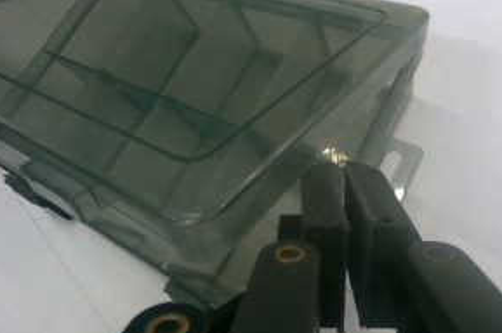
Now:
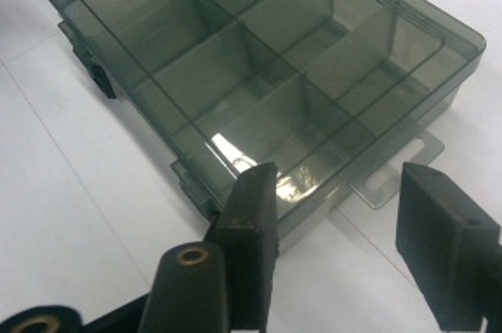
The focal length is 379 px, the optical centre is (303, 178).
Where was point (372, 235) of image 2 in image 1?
hidden
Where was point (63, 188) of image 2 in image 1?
[53, 279]
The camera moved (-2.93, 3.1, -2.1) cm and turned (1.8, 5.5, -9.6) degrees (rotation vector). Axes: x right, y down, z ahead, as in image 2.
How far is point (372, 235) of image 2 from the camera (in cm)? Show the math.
In image 1: hidden, so can't triangulate
Depth ≈ 18.2 cm
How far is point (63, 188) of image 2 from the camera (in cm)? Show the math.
In image 1: (53, 279)
Lens distortion: small
With the camera's turn undone = (53, 279) rotated by (-1.8, -5.5, 9.6) degrees = (-21, 250)
Disparity in x = -21 - 63 = -84 px
Pixels from centre = -21 - 303 = -324 px
Depth = (focal length · move right - pixels from centre · move ahead) / disparity = (379 · (-2.93) - (-324) · (-2.1)) / (-84) = (-1110.47 - 680.4) / (-84) = -1790.87 / (-84) = 21.3 cm
